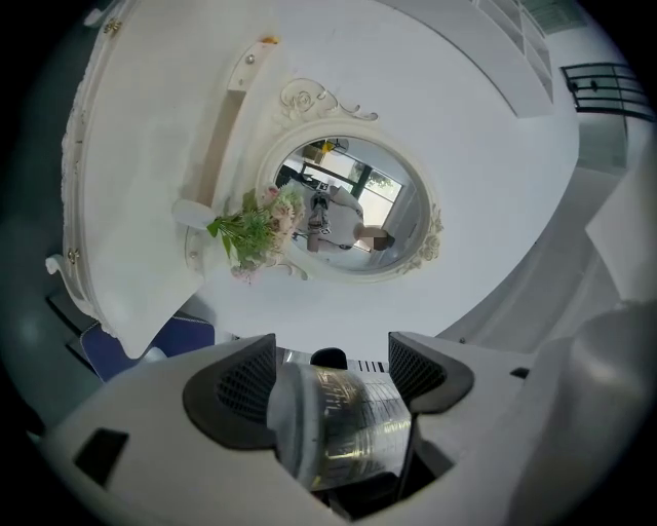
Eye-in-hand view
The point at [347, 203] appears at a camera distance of 51.1 centimetres.
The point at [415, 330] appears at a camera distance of 80.8 centimetres.
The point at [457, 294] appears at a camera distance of 69.4 centimetres.
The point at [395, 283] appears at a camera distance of 60.8 centimetres.
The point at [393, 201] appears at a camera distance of 50.6 centimetres.
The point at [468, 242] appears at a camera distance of 54.6 centimetres.
